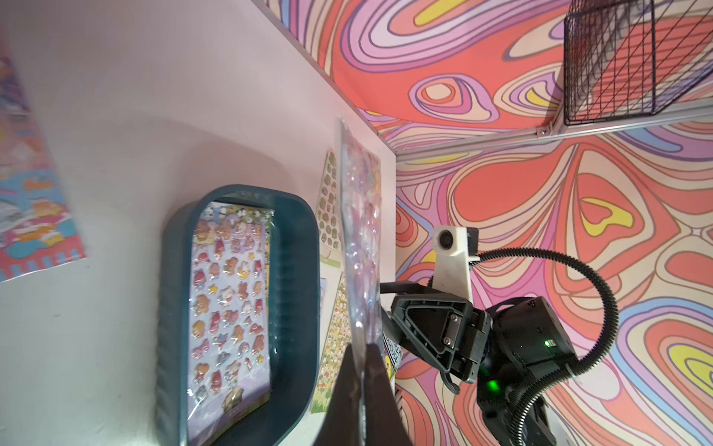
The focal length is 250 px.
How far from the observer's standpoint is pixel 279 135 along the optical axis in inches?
14.09

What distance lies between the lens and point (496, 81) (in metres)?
0.528

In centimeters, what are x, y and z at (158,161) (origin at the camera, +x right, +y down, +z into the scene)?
(-17.9, -4.8, 22.3)

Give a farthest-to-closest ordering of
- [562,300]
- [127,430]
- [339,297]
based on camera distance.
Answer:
1. [562,300]
2. [339,297]
3. [127,430]

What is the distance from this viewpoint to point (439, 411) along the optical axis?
2.400 ft

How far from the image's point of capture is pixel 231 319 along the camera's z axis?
257 millimetres

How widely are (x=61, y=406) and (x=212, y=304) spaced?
0.337 ft

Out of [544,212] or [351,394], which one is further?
[544,212]

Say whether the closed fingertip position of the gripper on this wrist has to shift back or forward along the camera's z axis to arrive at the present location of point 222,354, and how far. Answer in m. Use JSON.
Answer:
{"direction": "forward", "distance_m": 0.151}

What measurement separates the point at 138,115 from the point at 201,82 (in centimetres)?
7.4

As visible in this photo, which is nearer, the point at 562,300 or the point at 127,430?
the point at 127,430

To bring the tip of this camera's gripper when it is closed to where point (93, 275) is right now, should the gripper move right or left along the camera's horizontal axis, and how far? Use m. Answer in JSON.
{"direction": "left", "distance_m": 0.196}

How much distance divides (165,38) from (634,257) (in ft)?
3.031

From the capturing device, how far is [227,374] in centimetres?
24.8

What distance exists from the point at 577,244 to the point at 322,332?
2.156 ft

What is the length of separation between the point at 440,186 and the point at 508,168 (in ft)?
0.631

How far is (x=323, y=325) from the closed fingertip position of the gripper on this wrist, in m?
0.370

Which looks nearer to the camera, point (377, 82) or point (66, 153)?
point (66, 153)

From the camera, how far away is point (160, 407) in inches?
8.26

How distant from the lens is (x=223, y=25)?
0.941 feet

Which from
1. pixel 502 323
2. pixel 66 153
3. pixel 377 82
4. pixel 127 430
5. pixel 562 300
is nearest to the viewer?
pixel 66 153

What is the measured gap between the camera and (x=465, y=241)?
284 millimetres

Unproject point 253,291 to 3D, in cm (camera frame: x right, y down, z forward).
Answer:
(-11.8, 7.7, 28.5)

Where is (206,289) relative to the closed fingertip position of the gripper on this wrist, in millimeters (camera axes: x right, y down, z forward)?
(-143, 12, 141)

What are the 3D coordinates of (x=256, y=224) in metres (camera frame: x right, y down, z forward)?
(-0.117, 0.006, 0.291)

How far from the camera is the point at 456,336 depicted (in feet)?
0.784

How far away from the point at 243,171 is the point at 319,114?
8.07 inches
